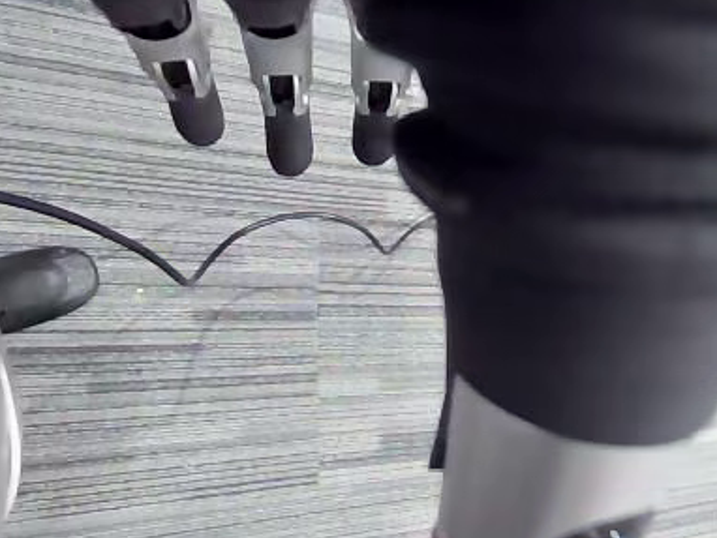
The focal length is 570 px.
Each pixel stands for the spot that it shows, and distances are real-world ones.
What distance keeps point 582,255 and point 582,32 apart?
0.02 metres

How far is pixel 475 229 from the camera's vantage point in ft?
0.21

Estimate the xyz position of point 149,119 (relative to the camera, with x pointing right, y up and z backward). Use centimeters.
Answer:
(-23.4, 16.8, -62.8)

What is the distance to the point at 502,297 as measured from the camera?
0.07 metres

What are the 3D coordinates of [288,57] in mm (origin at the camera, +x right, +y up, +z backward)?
(-20, 60, -157)

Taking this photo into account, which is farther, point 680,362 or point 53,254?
point 53,254

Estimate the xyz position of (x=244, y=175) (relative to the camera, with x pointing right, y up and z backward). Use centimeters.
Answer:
(-13.5, 11.2, -67.2)

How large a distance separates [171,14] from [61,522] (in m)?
0.60

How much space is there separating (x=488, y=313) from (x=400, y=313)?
686 mm

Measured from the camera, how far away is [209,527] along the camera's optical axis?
633 mm

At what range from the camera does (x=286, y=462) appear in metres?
0.67

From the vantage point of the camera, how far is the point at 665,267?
0.06m

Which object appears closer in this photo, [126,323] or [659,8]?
[659,8]

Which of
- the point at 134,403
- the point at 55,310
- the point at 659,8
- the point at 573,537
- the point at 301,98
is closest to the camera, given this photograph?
the point at 659,8

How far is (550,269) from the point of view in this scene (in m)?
0.06

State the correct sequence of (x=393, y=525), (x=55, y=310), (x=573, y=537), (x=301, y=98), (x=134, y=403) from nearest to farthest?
1. (x=573, y=537)
2. (x=301, y=98)
3. (x=55, y=310)
4. (x=134, y=403)
5. (x=393, y=525)

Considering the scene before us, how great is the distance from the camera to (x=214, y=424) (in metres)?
0.64

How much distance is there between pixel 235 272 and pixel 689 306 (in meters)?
0.62

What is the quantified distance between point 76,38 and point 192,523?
0.53 meters

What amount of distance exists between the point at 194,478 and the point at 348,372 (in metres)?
0.21

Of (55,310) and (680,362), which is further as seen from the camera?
(55,310)

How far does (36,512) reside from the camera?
56.7 cm

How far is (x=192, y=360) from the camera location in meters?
0.64
